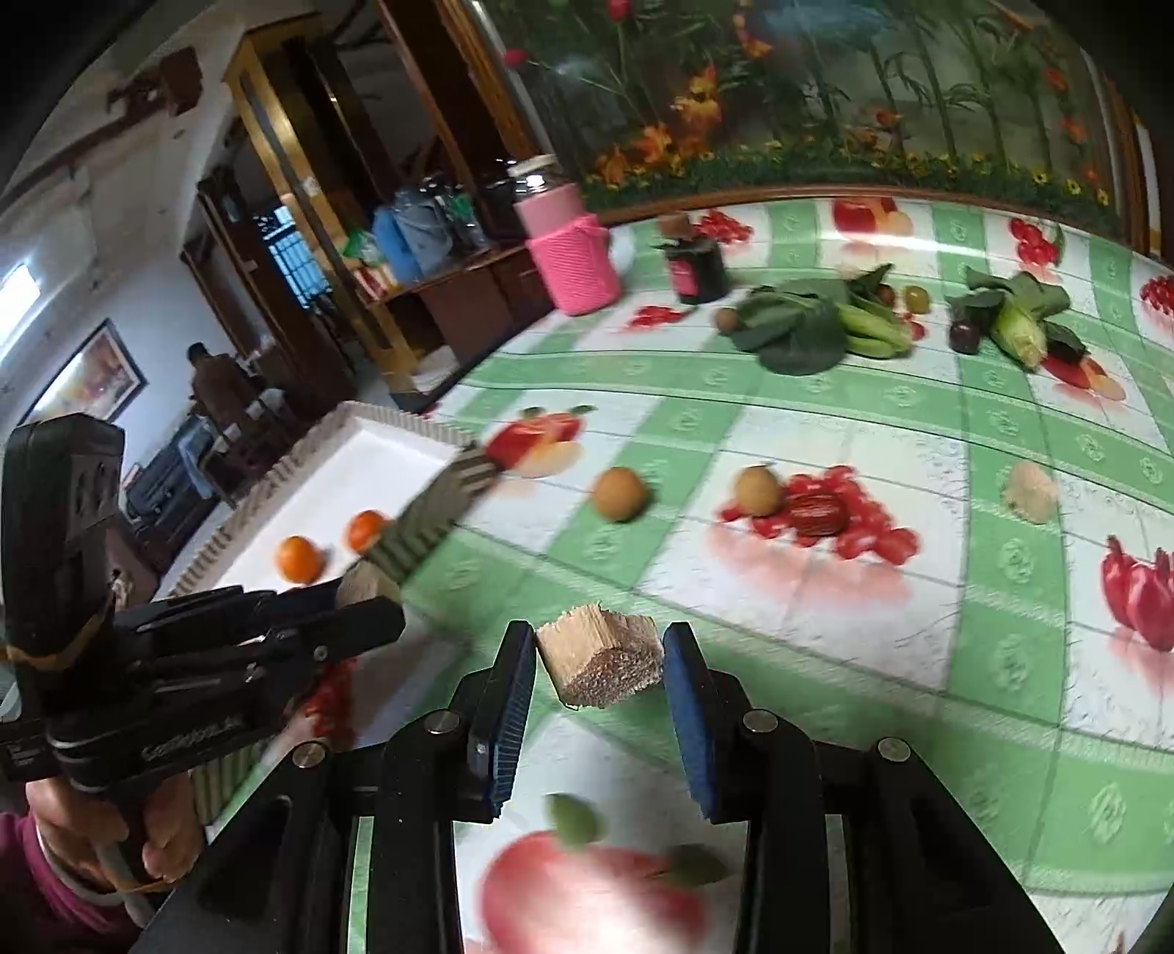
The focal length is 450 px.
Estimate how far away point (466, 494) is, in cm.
27.8
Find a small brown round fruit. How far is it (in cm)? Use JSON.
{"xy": [617, 494], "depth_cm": 21.6}
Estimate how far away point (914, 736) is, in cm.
11.1
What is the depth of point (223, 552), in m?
0.324
